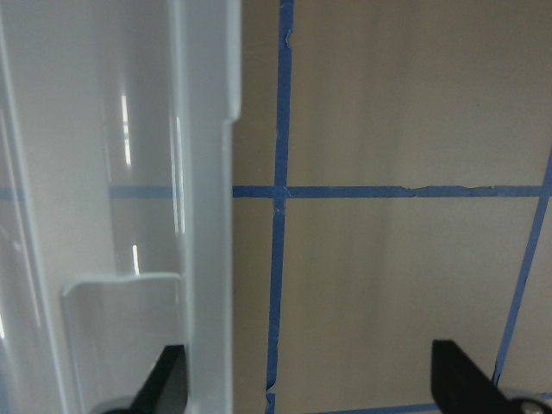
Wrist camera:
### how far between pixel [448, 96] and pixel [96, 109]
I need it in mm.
265 mm

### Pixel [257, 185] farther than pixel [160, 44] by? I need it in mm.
42 mm

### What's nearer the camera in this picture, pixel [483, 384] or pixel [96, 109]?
Pixel [483, 384]

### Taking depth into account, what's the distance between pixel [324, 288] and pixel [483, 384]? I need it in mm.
244 mm

